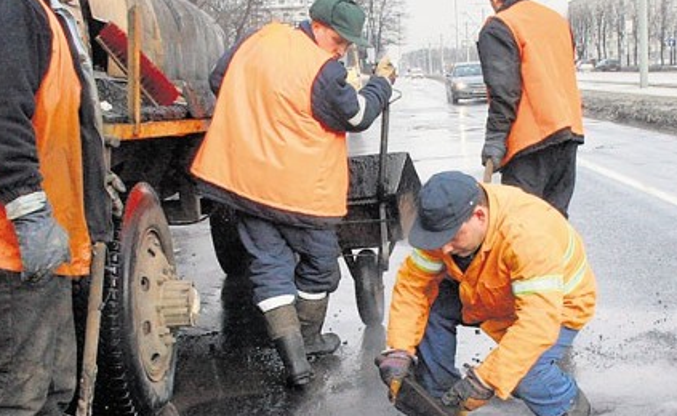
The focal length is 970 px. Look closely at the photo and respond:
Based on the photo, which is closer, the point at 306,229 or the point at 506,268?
the point at 506,268

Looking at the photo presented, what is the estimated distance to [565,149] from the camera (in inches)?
204

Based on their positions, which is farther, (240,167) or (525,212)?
(240,167)

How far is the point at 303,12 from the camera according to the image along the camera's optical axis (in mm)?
49742

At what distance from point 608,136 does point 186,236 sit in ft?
34.2

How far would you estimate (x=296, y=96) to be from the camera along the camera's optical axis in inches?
175

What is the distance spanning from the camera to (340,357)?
5.02 metres

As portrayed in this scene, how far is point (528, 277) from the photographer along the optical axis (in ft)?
10.9

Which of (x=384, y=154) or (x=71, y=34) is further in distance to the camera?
(x=384, y=154)

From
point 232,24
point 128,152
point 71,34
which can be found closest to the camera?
point 71,34

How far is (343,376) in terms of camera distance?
469cm

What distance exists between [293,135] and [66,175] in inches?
65.7

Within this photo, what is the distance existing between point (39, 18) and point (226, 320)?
3.40 m

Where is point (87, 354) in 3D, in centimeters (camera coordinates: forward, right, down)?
(328, -84, 49)

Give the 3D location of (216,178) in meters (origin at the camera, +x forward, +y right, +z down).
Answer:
(4.55, -0.56, -0.14)

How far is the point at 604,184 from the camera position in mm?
10822

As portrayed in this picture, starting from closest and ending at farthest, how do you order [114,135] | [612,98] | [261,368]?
[114,135] → [261,368] → [612,98]

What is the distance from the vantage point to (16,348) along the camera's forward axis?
275 centimetres

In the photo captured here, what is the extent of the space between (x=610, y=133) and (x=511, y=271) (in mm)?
15724

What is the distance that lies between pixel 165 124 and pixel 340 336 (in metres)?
1.82

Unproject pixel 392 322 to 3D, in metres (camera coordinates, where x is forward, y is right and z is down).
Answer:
(3.75, 0.21, 0.44)

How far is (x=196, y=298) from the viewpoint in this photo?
4304mm

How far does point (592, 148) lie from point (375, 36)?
62647 mm
